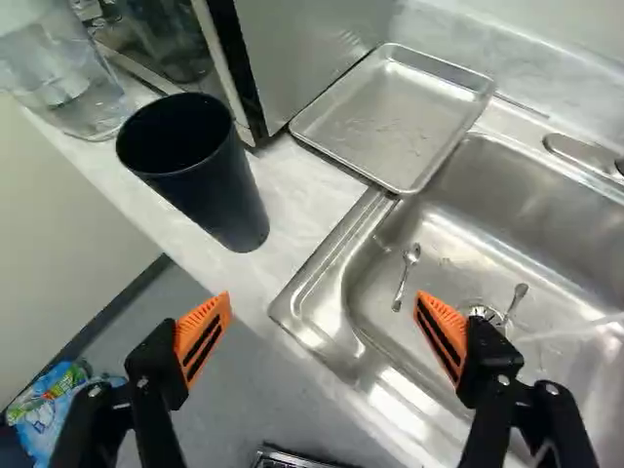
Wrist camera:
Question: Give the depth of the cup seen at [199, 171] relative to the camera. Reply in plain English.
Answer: The depth is 6.6 inches.

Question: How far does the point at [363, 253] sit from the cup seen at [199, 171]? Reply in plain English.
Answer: Around 9.0 inches.

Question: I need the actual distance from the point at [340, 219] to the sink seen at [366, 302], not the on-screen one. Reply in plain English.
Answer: Approximately 8.9 inches.

